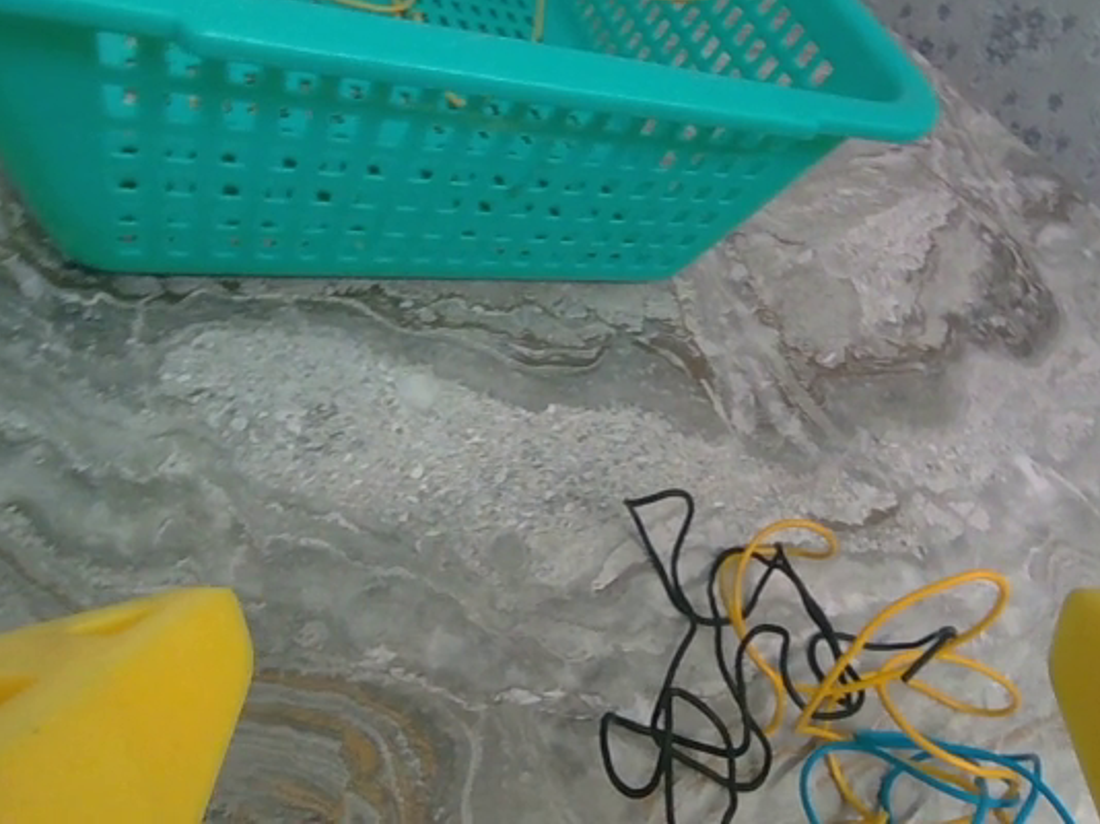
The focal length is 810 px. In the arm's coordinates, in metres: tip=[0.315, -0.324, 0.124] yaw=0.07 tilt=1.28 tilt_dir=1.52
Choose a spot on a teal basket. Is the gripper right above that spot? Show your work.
Teal basket: at (194, 118)
Spot straight below the gripper: below the image
Gap right in the image ~ -0.089 m
Gap up in the image ~ 0.105 m
Image right, in the arm's axes = (cos(yaw), sin(yaw)) = (cos(0.07), sin(0.07)) = (0.998, 0.070)
Image up, in the arm's axes = (-sin(yaw), cos(yaw)) = (-0.070, 0.998)
Move = gap right * image right + gap up * image up = -0.089 * (0.998, 0.070) + 0.105 * (-0.070, 0.998) = (-0.096, 0.099) m
New position = tip + move = (0.315, -0.324) + (-0.096, 0.099) = (0.219, -0.225) m
Length of the move = sqrt((-0.096)**2 + 0.099**2) = 0.138 m
Lined up (within 0.02 m)? 0.138 >= 0.02, so no
